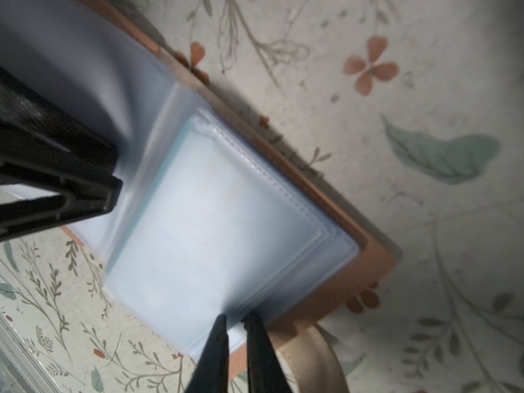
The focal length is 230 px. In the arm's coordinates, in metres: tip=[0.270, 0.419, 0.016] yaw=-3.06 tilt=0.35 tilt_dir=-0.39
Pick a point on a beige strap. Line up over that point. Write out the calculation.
Beige strap: pixel (308, 354)
Going straight down, the gripper lands at: (243, 325)
Offset right in the picture: about 0.028 m
Offset up in the picture: about -0.006 m
Picture right, in the arm's axes = (cos(yaw), sin(yaw)) = (cos(-3.06), sin(-3.06)) = (-0.997, -0.082)
Picture up, in the arm's axes = (-sin(yaw), cos(yaw)) = (0.082, -0.997)
Move = offset right * picture right + offset up * picture up = 0.028 * (-0.997, -0.082) + (-0.006) * (0.082, -0.997) = (-0.028, 0.004) m
Goal = tip + move = (0.270, 0.419) + (-0.028, 0.004) = (0.242, 0.423) m
Length of the move = sqrt((-0.028)^2 + 0.004^2) = 0.028 m
Lined up already (within 0.02 m)? 0.028 >= 0.02, so no
